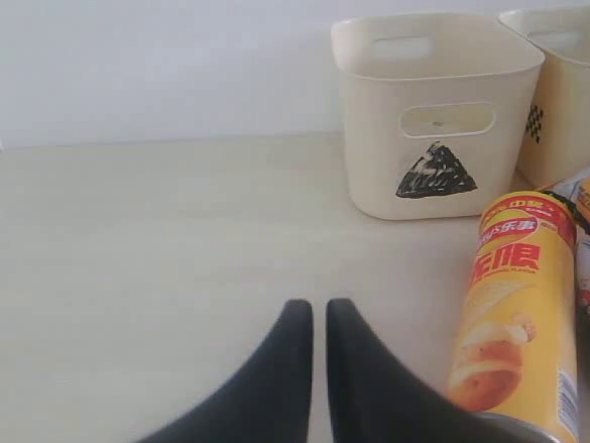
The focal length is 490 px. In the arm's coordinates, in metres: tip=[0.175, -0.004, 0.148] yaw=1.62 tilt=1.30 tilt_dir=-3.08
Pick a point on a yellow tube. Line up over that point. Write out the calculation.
Yellow tube: pixel (519, 323)
Going straight down, the gripper lands: below the picture
Error right in the picture ≈ 0.099 m
Error up in the picture ≈ 0.105 m
Picture right, in the arm's axes = (cos(yaw), sin(yaw)) = (cos(1.62), sin(1.62)) = (-0.049, 0.999)
Picture up, in the arm's axes = (-sin(yaw), cos(yaw)) = (-0.999, -0.049)
Move = error right * picture right + error up * picture up = 0.099 * (-0.049, 0.999) + 0.105 * (-0.999, -0.049) = (-0.110, 0.094) m
Target = tip + move = (0.175, -0.004) + (-0.110, 0.094) = (0.065, 0.090) m
Distance to move = sqrt((-0.110)^2 + 0.094^2) = 0.145 m
Lined up before moving (within 0.02 m)? 0.145 >= 0.02, so no
